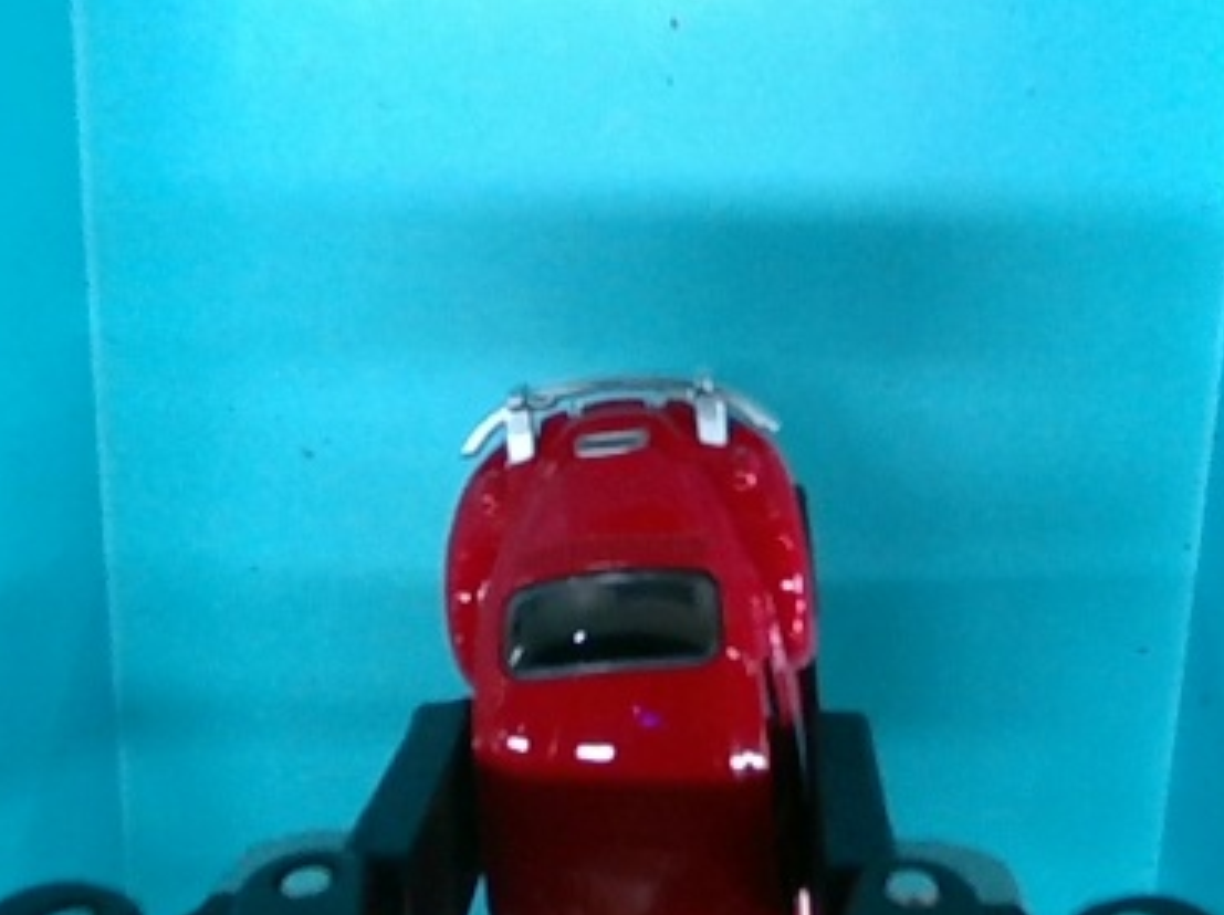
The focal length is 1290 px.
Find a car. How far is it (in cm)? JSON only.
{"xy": [628, 548], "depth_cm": 14.9}
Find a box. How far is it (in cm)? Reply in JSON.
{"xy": [1099, 8], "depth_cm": 24.5}
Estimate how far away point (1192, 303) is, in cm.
25.6
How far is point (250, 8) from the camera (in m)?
0.237
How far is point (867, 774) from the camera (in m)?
0.138
